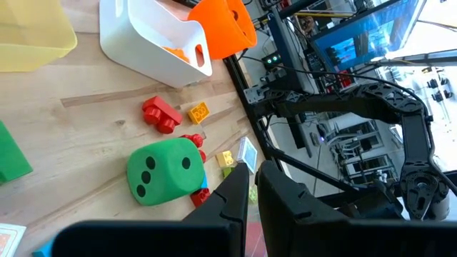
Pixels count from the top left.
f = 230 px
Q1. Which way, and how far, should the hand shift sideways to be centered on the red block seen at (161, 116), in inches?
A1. Left: 5.1 inches.

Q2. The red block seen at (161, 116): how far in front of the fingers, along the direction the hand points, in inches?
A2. Approx. 10.9 inches.

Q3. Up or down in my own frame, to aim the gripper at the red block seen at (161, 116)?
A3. Down.

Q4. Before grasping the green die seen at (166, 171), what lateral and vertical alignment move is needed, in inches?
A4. Left: 3.6 inches, down: 3.6 inches.

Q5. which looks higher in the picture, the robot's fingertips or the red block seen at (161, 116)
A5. The red block seen at (161, 116).

